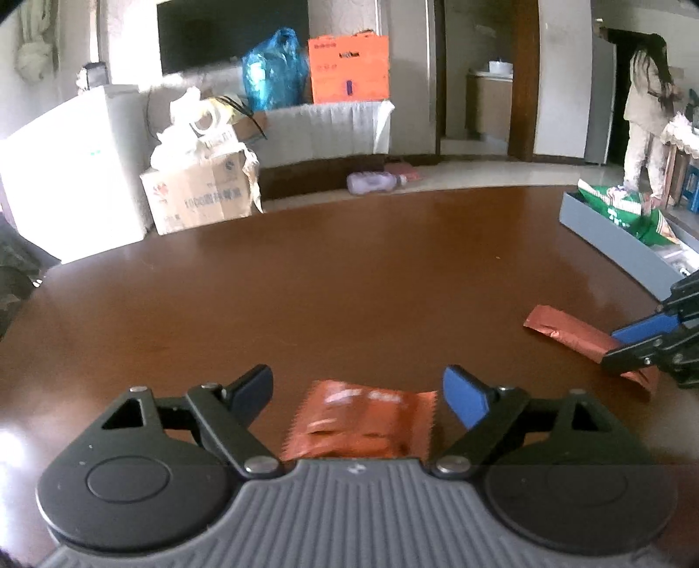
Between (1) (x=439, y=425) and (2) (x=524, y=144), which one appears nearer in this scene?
(1) (x=439, y=425)

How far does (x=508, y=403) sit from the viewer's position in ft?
0.30

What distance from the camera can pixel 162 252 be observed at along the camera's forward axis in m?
0.34

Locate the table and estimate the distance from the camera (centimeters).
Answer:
(349, 279), 27.4 centimeters

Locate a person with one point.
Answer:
(646, 114)

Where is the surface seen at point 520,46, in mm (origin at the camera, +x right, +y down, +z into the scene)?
(1435, -2186, 1963)

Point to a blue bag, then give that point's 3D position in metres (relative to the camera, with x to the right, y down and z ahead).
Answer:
[273, 70], at (-0.444, -1.168, 1.359)

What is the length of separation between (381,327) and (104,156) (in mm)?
1657

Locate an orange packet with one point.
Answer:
(362, 426)

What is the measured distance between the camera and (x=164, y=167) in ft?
3.87

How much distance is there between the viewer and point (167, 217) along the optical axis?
4.167ft

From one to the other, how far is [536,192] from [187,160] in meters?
1.33

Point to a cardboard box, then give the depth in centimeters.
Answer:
(199, 196), 125.3 centimeters

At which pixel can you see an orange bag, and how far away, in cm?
(348,67), 139.4 cm

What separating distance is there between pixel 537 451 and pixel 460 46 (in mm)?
4153

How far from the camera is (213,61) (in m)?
1.44

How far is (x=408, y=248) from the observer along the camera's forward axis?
313mm

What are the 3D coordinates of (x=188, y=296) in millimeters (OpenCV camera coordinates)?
(-156, 2, 267)

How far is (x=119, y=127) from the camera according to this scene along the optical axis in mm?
1122

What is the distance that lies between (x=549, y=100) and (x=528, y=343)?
3.12 m

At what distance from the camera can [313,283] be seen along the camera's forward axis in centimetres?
27.3

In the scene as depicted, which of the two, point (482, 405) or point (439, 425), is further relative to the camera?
point (439, 425)

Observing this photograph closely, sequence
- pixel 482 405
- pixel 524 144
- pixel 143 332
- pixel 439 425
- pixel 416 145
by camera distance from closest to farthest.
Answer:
1. pixel 482 405
2. pixel 439 425
3. pixel 143 332
4. pixel 416 145
5. pixel 524 144
